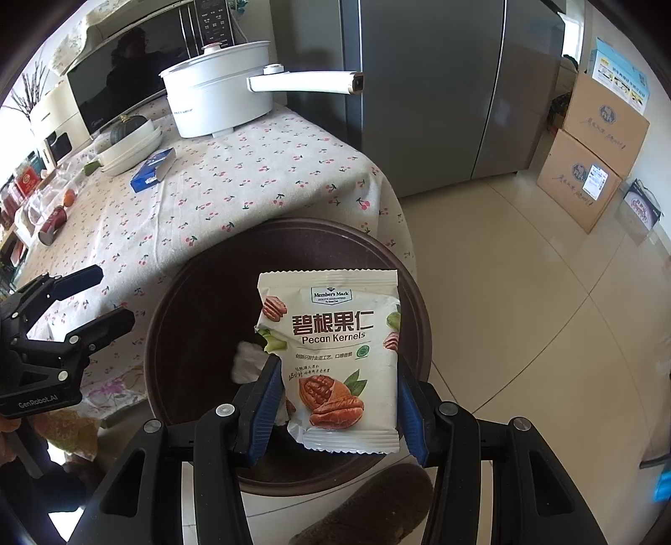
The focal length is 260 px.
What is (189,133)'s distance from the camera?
37.2 cm

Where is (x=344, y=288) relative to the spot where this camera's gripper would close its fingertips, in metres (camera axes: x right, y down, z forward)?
(0.003, -0.040, 0.009)

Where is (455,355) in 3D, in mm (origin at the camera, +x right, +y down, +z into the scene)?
(234, 119, 464)

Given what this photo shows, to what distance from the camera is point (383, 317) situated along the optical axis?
0.125 metres

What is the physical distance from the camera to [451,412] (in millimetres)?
71

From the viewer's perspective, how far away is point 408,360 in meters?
0.200

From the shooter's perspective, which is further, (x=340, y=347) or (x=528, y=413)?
(x=528, y=413)

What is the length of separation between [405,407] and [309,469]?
0.413ft

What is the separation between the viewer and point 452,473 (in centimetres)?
4.7

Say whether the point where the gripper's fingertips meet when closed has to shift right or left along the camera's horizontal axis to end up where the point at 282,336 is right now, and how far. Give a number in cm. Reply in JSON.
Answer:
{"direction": "left", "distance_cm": 2.8}

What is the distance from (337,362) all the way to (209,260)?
19.8cm

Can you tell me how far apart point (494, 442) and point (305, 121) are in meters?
0.497

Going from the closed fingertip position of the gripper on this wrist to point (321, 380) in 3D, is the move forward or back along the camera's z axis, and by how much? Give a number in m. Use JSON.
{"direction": "back", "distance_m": 0.022}

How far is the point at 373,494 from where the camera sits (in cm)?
30.2

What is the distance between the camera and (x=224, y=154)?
327mm

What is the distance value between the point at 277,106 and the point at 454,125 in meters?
0.431

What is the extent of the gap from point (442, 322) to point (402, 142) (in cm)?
40.2

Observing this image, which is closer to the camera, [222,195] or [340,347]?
[340,347]

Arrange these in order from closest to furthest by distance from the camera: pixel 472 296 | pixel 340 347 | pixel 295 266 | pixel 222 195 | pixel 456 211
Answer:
pixel 340 347, pixel 222 195, pixel 295 266, pixel 472 296, pixel 456 211

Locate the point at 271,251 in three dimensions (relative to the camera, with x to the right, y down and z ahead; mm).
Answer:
(-74, -49, 282)

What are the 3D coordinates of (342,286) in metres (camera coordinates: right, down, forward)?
(0.003, -0.005, 0.139)

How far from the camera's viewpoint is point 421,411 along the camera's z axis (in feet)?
0.244

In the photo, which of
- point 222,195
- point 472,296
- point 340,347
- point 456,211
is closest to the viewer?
point 340,347

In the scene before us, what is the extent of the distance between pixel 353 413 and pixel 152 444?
7.1cm

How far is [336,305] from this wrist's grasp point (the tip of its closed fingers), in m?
0.031

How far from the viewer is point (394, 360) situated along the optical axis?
0.104 meters

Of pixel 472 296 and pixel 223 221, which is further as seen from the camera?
pixel 472 296
